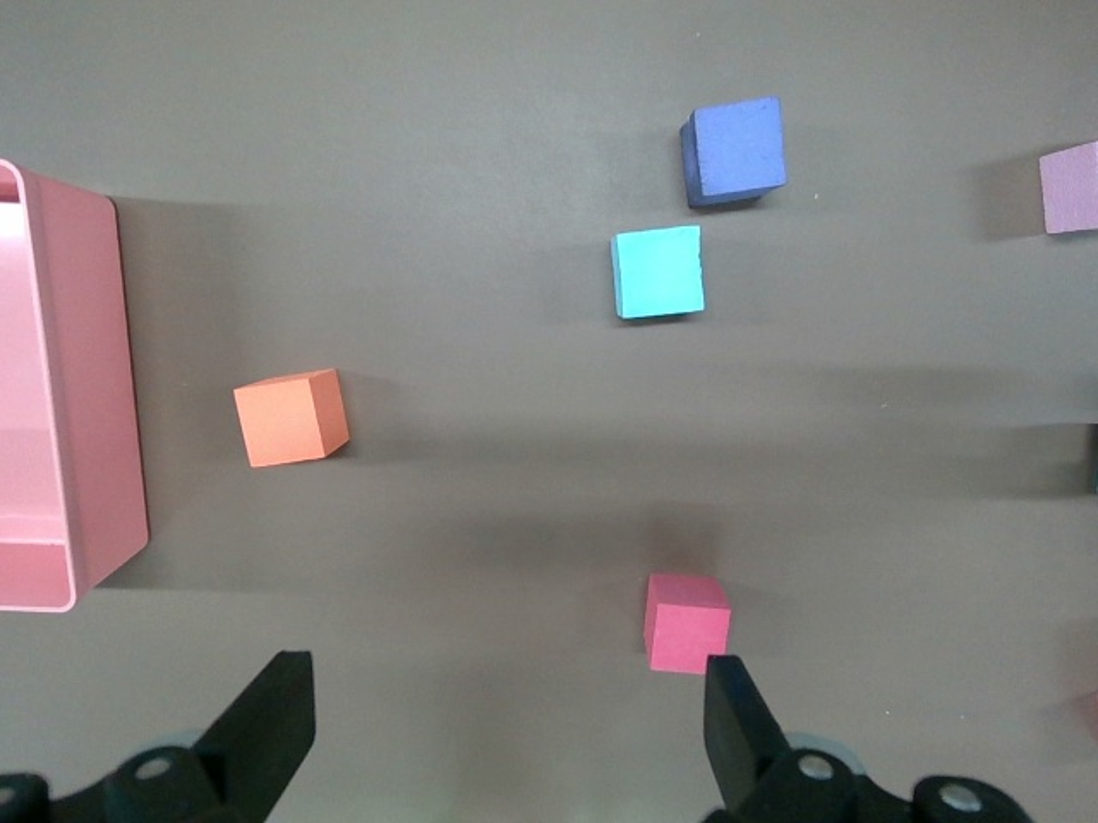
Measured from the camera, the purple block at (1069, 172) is 19.0 in away.
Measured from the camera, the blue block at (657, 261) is 18.5 in away.
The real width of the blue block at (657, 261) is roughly 2.4 in.
